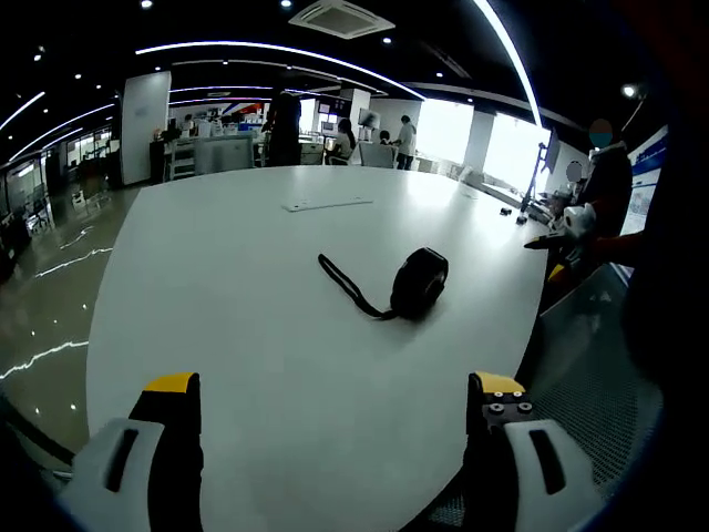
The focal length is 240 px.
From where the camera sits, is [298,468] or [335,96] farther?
[335,96]

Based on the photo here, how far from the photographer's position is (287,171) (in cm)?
99.0

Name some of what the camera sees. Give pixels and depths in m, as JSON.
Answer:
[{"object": "white table", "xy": [223, 334], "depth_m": 0.235}, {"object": "black tape measure", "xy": [420, 283], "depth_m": 0.281}]

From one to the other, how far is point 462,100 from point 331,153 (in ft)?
13.36

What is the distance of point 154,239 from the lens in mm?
367

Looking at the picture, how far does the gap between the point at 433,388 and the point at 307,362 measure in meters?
0.14

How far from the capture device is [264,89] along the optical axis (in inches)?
189.36

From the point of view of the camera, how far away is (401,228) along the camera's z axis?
57.5 centimetres

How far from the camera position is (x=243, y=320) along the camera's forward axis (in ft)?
0.85

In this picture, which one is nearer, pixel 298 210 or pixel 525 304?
pixel 525 304

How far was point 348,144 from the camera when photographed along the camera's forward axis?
3043 mm

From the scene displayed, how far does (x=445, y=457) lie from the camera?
15.1 cm

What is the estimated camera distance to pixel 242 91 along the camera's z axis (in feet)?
15.30

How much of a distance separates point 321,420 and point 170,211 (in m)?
0.63

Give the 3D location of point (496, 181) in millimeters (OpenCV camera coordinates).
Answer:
(3528, -2092, 4316)

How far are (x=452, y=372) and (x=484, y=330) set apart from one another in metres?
0.11

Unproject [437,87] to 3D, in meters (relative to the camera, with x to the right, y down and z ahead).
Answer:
(2.167, -4.351, 3.928)

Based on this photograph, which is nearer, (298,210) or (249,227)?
(249,227)
